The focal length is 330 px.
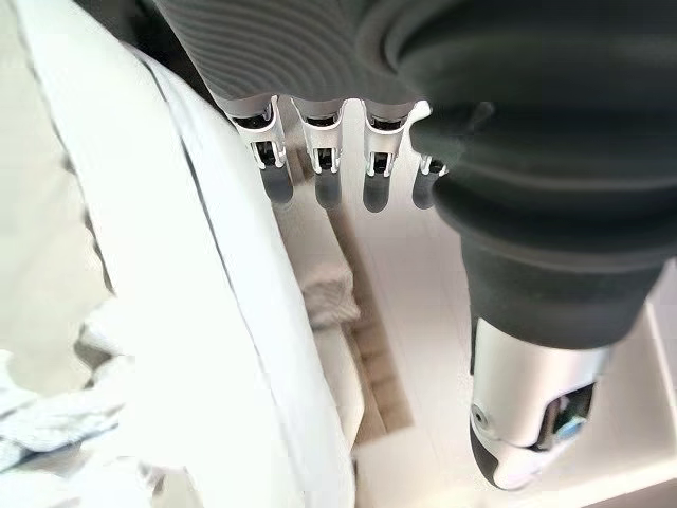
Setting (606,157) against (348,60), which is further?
(348,60)

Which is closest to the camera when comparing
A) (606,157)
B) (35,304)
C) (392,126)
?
(606,157)

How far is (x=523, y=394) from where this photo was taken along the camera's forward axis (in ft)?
0.222

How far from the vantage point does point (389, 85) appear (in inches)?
3.03

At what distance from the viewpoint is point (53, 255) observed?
1.386 ft

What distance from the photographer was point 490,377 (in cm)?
7.2

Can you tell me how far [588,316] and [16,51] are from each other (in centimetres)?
74.0

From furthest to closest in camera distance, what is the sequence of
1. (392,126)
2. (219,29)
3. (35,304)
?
(35,304)
(392,126)
(219,29)

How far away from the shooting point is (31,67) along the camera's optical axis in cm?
48.3

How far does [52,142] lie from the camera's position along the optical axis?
479mm

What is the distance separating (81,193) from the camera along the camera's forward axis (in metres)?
0.502

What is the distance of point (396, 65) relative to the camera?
0.062m

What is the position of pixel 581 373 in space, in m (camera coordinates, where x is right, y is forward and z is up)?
(0.044, 0.062, -0.019)

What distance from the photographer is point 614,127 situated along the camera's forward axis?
4.3 centimetres

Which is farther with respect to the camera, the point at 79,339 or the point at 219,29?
the point at 79,339

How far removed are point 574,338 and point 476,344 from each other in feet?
0.069

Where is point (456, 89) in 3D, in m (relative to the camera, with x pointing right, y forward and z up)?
(0.018, 0.054, 0.030)

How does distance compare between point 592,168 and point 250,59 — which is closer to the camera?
point 592,168

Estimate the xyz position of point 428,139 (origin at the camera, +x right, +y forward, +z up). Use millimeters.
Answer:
(16, 62, 25)

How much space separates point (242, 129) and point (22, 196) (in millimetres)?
458

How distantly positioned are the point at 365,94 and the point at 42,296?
1.604 ft

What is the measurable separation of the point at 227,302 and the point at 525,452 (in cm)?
83.0

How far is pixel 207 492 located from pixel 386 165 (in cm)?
63.5
